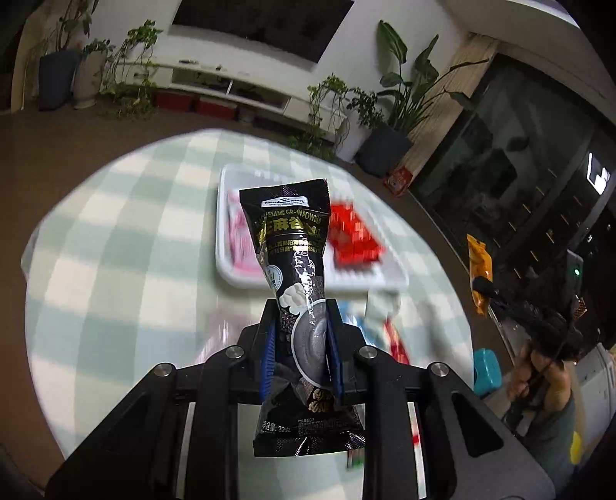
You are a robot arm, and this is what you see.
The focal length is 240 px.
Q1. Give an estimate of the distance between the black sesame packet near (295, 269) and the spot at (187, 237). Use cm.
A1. about 23 centimetres

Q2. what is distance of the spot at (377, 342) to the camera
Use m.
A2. about 0.26 metres

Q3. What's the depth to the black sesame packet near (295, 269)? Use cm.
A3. about 11 centimetres

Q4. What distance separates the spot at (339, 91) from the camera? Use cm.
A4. about 189 centimetres

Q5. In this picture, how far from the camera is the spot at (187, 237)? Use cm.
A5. about 29 centimetres

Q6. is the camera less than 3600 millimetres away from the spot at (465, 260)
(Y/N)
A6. Y

